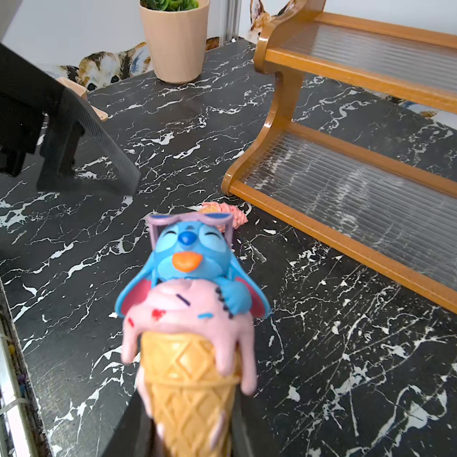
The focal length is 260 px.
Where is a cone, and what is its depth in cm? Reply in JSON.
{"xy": [192, 395], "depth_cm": 6.5}
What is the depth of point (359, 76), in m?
0.22
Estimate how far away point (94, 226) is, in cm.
33.6
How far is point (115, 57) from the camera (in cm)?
60.7
